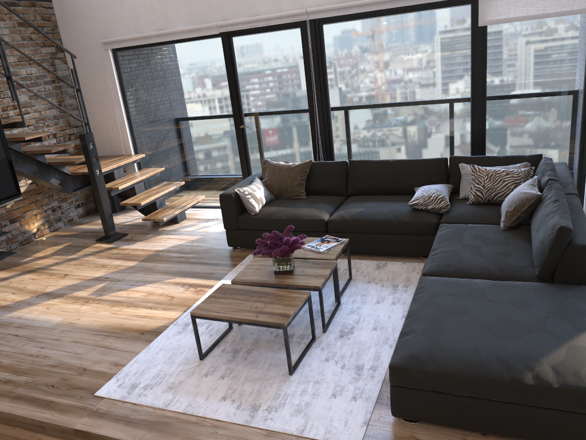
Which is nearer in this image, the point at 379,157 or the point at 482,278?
the point at 482,278

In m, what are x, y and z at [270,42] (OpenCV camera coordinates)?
(-0.24, -2.00, 5.46)

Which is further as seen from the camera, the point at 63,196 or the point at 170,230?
the point at 63,196

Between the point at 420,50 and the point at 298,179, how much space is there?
67.6 inches

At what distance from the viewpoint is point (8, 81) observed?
4.64 meters

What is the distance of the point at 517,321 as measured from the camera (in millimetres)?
2574

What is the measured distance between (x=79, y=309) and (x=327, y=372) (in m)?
2.29

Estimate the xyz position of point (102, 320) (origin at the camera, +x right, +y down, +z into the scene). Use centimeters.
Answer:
(-148, 72, 393)

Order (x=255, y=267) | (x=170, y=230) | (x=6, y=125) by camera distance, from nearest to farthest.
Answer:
(x=255, y=267) → (x=6, y=125) → (x=170, y=230)

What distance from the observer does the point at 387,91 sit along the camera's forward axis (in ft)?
17.0

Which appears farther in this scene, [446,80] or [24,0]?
[24,0]

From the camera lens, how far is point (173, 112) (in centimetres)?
621

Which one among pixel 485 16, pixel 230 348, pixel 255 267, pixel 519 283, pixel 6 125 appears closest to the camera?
pixel 519 283

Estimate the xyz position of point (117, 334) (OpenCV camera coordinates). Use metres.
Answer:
(-1.28, 0.78, 3.70)

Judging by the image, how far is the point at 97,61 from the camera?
6.28 meters

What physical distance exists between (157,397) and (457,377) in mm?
1690

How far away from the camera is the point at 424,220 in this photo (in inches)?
165

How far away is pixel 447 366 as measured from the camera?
7.69 feet

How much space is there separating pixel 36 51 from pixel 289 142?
8.86 feet

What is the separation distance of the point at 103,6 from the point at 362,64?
10.5 ft

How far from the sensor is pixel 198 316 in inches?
123

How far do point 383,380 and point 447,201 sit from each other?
75.8 inches

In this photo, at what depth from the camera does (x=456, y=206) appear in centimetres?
433
